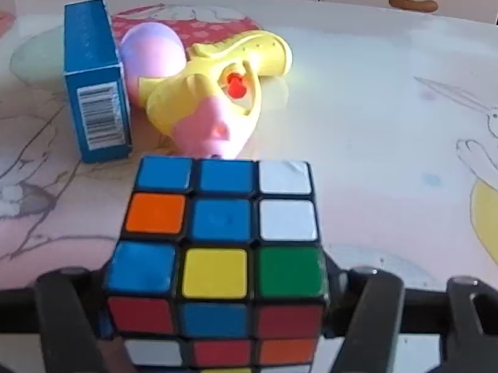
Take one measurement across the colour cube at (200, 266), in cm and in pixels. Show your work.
Physical size ≈ 4.4 cm
Opposite edges: (109, 263), (326, 272)
Size in the image = √((326 − 109)² + (272 − 263)²) = 217 px
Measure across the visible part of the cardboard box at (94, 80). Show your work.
Physical size ≈ 2.5 cm
Opposite edges: (66, 85), (123, 76)
Size in the image = √((123 − 66)² + (85 − 76)²) = 58 px
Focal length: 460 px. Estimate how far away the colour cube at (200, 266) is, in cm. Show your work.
Distance = focal length × physical size ÷ size in the image = 460 × 4.4 ÷ 217 = 9.3 cm
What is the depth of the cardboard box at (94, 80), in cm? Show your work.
Distance = focal length × physical size ÷ size in the image = 460 × 2.5 ÷ 58 = 19.8 cm
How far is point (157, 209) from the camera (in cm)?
10.1
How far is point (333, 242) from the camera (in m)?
0.170
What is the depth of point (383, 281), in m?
0.088
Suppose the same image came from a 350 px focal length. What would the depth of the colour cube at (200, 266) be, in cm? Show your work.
Distance = focal length × physical size ÷ size in the image = 350 × 4.4 ÷ 217 = 7.1 cm
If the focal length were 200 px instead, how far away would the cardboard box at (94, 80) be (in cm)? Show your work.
Distance = focal length × physical size ÷ size in the image = 200 × 2.5 ÷ 58 = 8.6 cm
